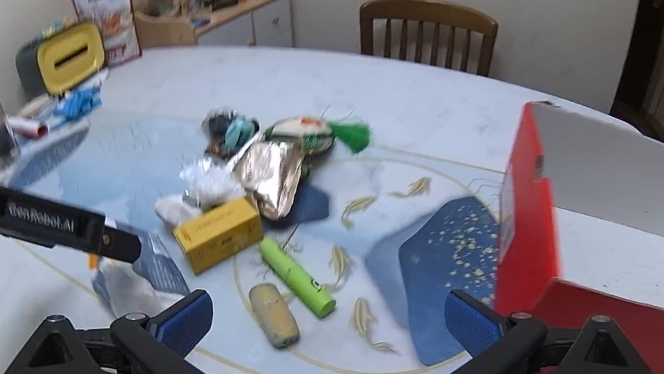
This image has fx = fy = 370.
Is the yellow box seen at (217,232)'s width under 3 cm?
No.
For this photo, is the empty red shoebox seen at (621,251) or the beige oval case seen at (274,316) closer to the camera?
The beige oval case.
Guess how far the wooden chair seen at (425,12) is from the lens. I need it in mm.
About 1027 mm.
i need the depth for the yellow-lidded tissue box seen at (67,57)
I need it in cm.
About 60.1 cm.
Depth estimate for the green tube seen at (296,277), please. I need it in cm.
About 27.1 cm.
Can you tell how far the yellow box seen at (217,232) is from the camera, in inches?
About 11.2 in.
